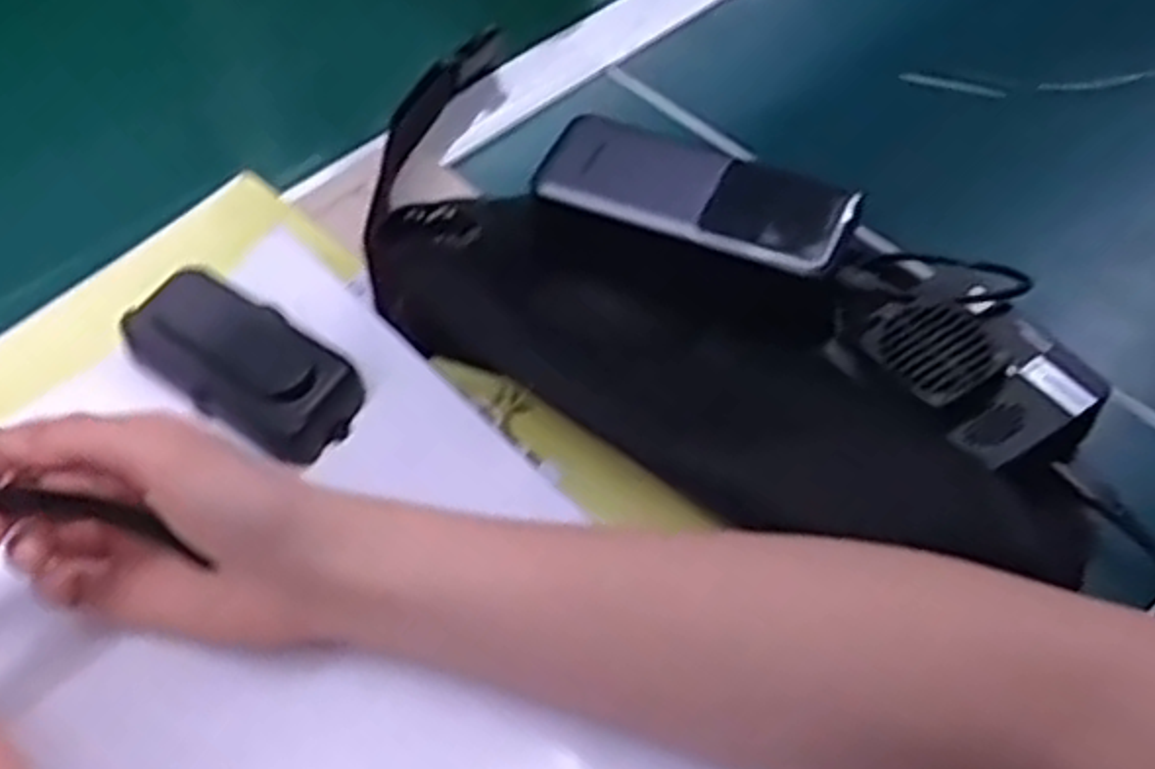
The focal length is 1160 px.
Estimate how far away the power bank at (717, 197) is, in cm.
47.6
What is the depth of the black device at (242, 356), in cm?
48.4
